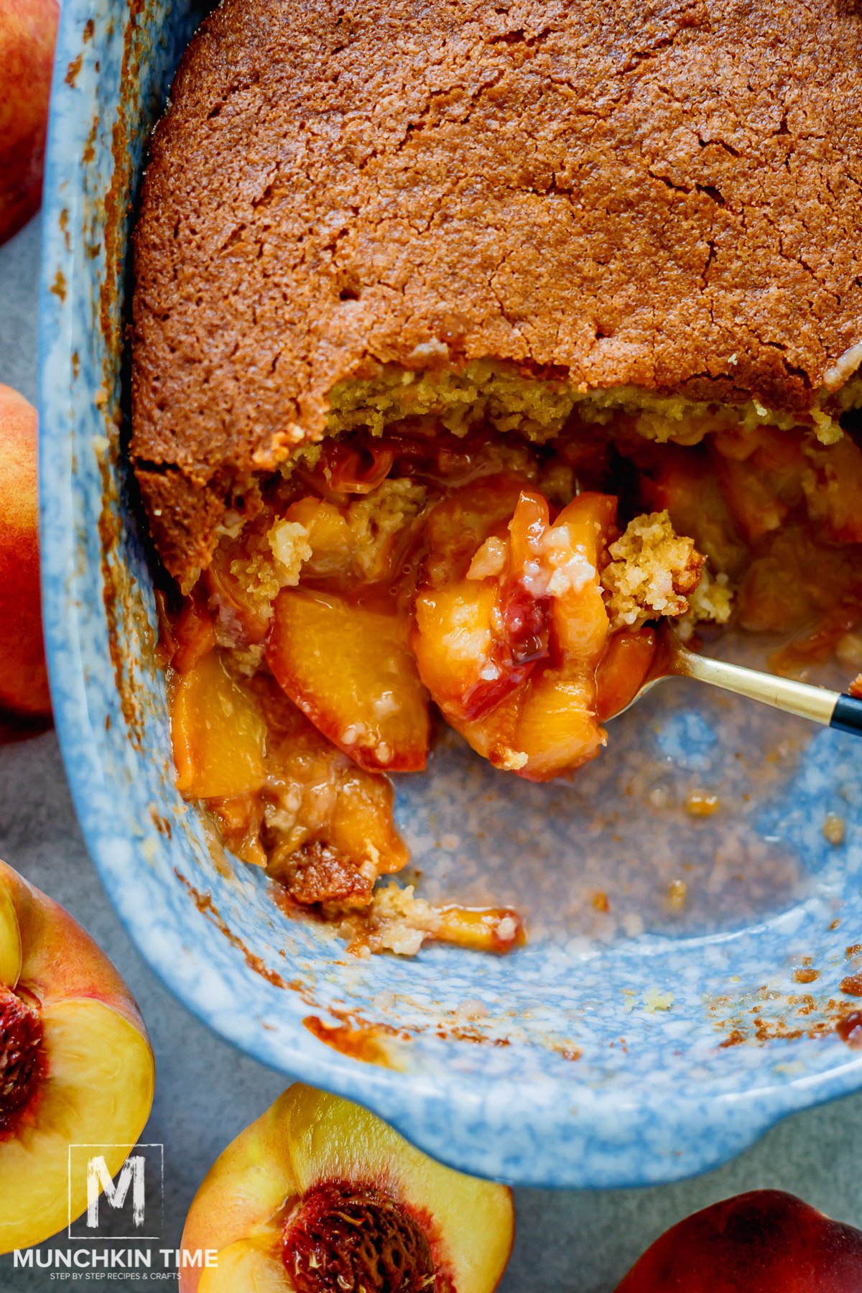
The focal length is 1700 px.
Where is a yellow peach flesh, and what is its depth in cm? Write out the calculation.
Position in the image: (216, 733)
Edges: (203, 657), (226, 798)
Size in the image = √((226 − 203)² + (798 − 657)²) = 143 px
True size ≈ 2.9 cm
Distance from the camera = focal length × true size ÷ size in the image = 1700 × 2.9 ÷ 143 = 34.5 cm
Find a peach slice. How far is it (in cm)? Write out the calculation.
Position in the image: (524, 638)
Edges: (503, 767), (544, 498)
Size in the image = √((544 − 503)² + (767 − 498)²) = 272 px
True size ≈ 5.6 cm
Distance from the camera = focal length × true size ÷ size in the image = 1700 × 5.6 ÷ 272 = 35.0 cm
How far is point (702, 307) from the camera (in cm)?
33.1
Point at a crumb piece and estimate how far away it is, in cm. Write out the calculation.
Position in the image: (650, 572)
Edges: (627, 626), (669, 517)
Size in the image = √((669 − 627)² + (626 − 517)²) = 117 px
True size ≈ 2.4 cm
Distance from the camera = focal length × true size ÷ size in the image = 1700 × 2.4 ÷ 117 = 34.9 cm
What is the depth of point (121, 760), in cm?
32.4
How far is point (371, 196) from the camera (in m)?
0.326
